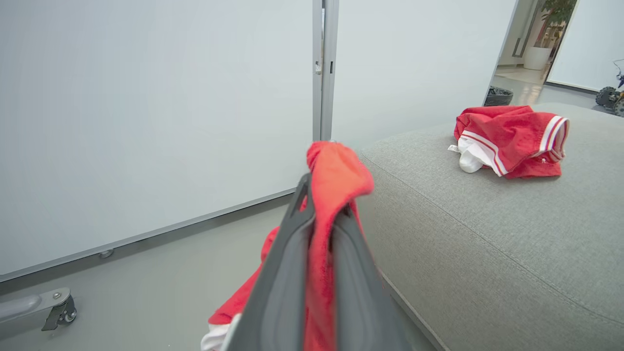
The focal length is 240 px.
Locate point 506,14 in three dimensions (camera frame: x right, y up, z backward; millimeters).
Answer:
(861, 677, -1024)

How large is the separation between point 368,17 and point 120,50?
64.2 cm

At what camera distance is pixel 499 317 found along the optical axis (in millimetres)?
304

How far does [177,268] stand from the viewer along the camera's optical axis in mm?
649

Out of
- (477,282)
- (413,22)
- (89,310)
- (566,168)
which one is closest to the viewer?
(477,282)

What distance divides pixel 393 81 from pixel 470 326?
0.76 meters

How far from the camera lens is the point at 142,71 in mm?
503

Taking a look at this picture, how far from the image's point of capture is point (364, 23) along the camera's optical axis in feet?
2.34

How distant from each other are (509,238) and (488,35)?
1090 millimetres

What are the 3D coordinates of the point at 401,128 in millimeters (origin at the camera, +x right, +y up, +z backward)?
(371, 161, -1002)

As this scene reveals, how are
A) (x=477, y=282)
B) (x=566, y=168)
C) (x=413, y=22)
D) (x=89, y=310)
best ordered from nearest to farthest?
(x=477, y=282) < (x=566, y=168) < (x=89, y=310) < (x=413, y=22)

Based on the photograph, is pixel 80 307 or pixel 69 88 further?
pixel 80 307

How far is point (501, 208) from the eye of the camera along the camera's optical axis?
360 mm

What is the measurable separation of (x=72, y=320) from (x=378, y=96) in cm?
106.3

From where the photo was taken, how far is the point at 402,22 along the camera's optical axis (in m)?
0.78

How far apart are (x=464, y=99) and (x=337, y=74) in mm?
765

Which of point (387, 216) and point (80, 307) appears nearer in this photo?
point (387, 216)

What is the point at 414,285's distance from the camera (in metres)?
0.43

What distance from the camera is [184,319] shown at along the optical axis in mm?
537

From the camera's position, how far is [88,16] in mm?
422

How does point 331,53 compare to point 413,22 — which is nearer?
point 331,53

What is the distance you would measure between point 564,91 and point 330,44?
3868mm

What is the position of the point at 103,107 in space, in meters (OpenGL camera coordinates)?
(-0.448, 0.127, -0.495)
